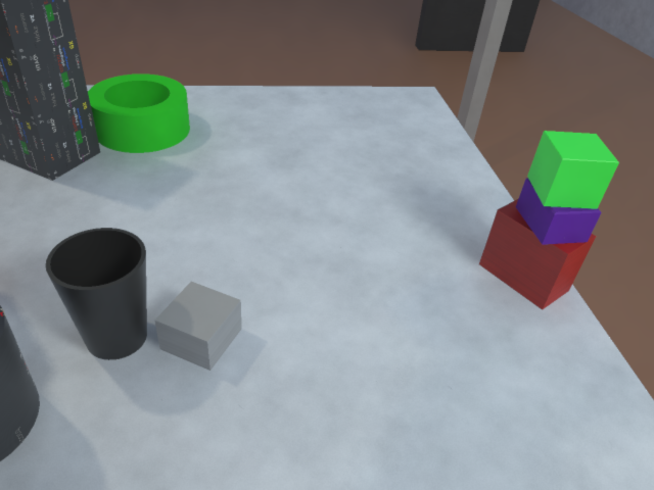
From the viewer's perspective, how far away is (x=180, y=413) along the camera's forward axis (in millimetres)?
398

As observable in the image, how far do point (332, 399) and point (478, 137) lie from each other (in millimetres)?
2305

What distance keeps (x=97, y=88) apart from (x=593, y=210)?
1.855 feet

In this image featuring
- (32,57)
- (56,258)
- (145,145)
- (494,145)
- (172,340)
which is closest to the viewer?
(56,258)

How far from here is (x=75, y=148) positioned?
0.615 metres

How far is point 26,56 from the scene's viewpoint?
20.60 inches

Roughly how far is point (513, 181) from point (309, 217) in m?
1.863

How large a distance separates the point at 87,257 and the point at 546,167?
1.206 feet

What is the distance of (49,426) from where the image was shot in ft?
1.258

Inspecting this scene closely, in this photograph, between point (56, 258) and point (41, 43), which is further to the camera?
point (41, 43)

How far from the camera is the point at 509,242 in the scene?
509mm

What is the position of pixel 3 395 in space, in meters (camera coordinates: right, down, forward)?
(-0.196, 0.091, 0.338)

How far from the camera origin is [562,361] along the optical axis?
0.462 m

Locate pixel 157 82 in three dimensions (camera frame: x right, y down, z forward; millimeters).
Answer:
(-213, -205, 700)

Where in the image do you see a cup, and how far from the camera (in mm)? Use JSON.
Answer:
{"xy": [107, 305], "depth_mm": 383}

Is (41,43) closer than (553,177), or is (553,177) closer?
(553,177)

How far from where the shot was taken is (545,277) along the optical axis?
19.32 inches

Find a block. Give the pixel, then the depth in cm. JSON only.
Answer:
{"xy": [530, 258], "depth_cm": 49.6}

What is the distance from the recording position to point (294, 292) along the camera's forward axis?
0.500 meters
